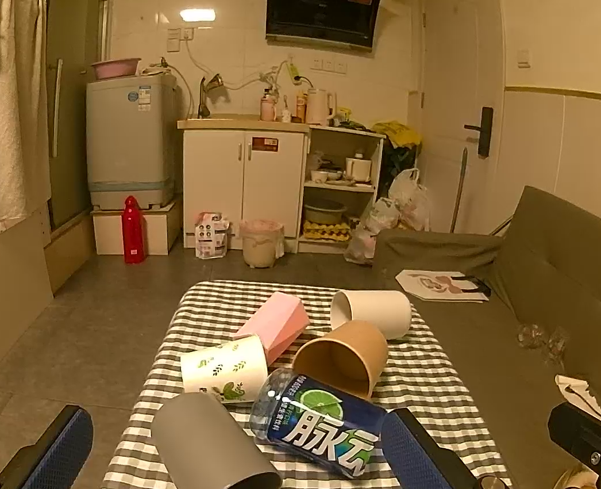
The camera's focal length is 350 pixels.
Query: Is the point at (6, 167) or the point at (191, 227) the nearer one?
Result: Going with the point at (6, 167).
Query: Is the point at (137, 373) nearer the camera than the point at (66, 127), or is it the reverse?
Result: The closer one is the point at (137, 373).
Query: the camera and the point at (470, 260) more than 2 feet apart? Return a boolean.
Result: True
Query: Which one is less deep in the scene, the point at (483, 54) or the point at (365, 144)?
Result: The closer one is the point at (483, 54).
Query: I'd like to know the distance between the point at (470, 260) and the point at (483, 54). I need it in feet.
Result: Somewhere around 3.7 feet.
